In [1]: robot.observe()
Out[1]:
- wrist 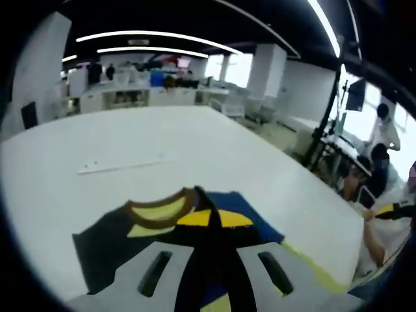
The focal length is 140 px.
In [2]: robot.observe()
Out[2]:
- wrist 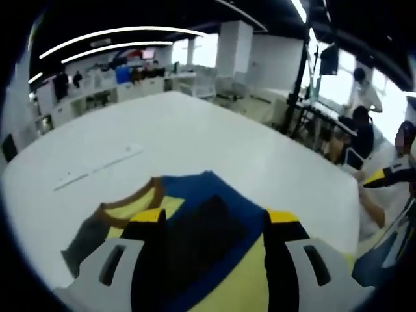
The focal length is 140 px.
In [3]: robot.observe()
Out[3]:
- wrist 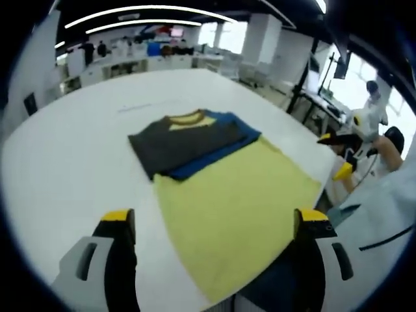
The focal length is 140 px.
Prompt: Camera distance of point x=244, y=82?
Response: approximately 365.9 centimeters

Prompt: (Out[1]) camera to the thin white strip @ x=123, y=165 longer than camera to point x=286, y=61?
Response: no

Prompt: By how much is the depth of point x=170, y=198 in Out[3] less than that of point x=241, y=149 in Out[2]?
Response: 15.6 centimeters

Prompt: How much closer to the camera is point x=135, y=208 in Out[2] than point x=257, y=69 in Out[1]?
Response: 332.5 centimeters

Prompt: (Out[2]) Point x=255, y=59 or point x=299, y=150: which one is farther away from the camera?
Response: point x=255, y=59

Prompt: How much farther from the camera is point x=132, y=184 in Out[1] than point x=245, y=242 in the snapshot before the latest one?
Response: 9.4 centimeters

